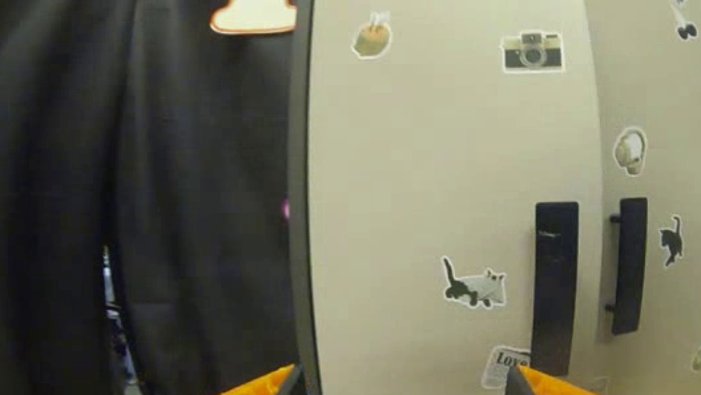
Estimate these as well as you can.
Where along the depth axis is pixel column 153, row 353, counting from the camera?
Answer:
70 centimeters
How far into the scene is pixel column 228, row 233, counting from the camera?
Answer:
73 centimeters
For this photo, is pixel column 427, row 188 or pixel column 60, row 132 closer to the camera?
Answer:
pixel column 427, row 188
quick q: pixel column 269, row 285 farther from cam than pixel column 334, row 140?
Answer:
yes
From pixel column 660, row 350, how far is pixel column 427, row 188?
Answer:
33 centimeters
